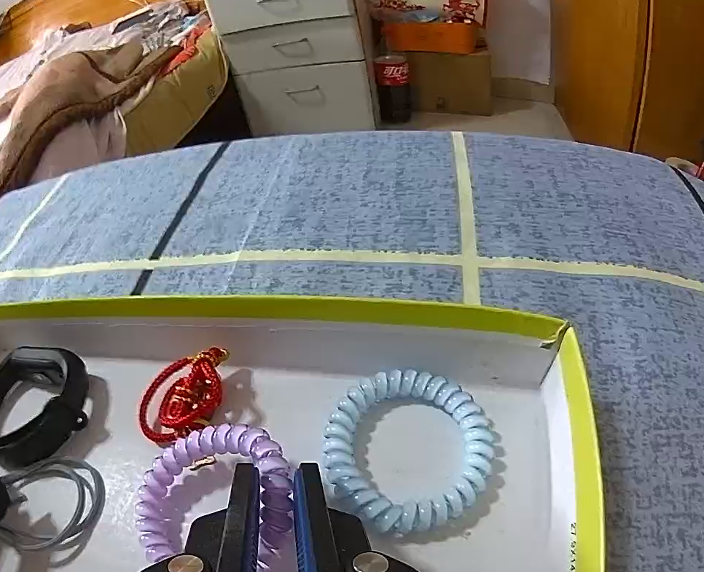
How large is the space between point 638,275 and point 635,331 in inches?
1.34

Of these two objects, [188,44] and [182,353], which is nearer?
[182,353]

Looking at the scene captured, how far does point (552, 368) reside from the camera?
0.437ft

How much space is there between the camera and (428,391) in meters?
0.14

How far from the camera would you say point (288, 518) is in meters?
0.11

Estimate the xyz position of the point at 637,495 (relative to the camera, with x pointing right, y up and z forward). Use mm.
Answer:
(96, -60, 112)

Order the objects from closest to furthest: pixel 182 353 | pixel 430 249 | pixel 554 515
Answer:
pixel 554 515, pixel 182 353, pixel 430 249

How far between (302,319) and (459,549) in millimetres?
86

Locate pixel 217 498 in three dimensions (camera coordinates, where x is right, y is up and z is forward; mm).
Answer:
(-41, -66, 124)

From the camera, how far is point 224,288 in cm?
19.5

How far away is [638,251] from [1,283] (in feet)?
1.22

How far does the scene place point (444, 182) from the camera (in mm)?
230

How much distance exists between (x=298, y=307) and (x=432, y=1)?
1436mm

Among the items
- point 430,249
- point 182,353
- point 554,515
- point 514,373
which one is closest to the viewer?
point 554,515

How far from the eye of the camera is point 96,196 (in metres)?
0.28

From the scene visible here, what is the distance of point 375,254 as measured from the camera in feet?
0.65

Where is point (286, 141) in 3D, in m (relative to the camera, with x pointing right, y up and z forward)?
(-0.039, 0.096, 0.284)

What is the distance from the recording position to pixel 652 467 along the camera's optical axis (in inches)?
4.62

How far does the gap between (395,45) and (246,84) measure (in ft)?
1.57

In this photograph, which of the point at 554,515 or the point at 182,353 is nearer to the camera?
the point at 554,515

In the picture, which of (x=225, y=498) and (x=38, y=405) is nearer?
(x=225, y=498)

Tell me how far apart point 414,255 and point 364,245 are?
2.3cm

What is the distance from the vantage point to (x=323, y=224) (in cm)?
21.5
